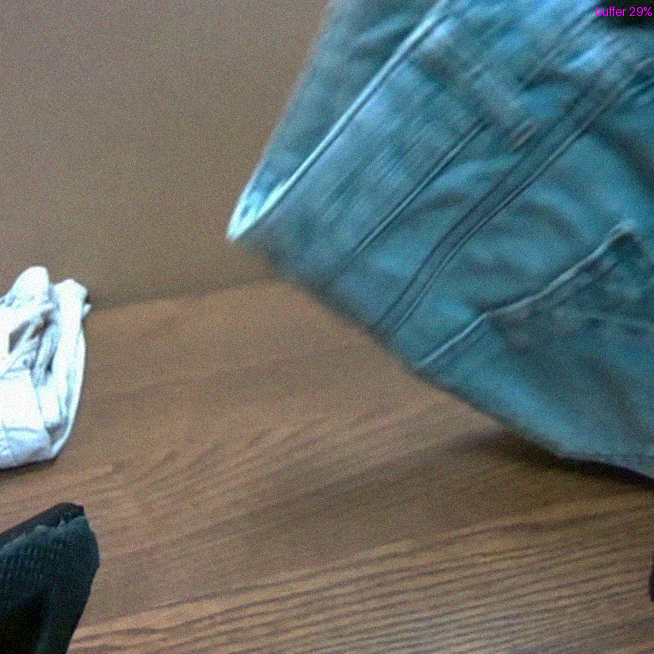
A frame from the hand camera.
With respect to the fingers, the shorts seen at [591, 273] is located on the right.
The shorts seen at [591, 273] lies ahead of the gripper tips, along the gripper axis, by 15cm.
